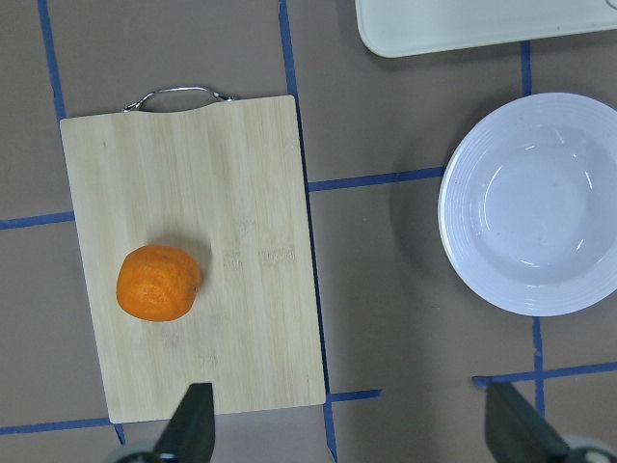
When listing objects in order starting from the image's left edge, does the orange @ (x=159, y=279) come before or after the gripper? before
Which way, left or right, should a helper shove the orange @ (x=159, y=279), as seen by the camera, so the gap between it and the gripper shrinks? right
